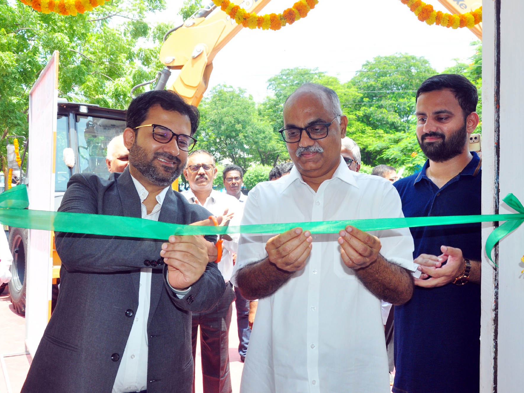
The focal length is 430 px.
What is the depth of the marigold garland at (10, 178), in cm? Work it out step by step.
Edges: (10, 168), (9, 188)
Actual size ≈ 34.5 cm
Apparent size = √((10 − 9)² + (188 − 168)²) = 20 px
Distance = focal length × actual size ÷ apparent size = 430 × 34.5 ÷ 20 = 741.8 cm
